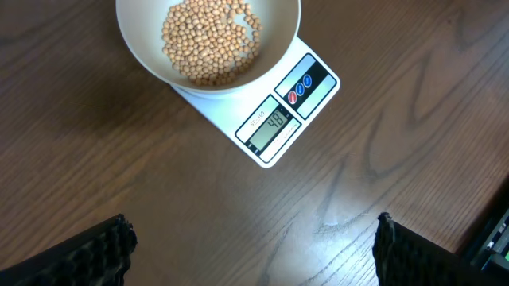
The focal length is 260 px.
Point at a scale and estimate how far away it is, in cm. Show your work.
Position in the image: (264, 117)
Edge pixels: (220, 129), (300, 40)
Size in the image = √((300 − 220)² + (129 − 40)²) = 120 px
Actual size ≈ 15.0 cm
Distance = focal length × actual size / size in the image = 260 × 15.0 / 120 = 32.5 cm
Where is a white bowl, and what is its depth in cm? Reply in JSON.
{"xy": [141, 15], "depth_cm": 25.4}
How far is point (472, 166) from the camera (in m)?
0.357
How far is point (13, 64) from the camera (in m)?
0.311
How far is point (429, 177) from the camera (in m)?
0.350
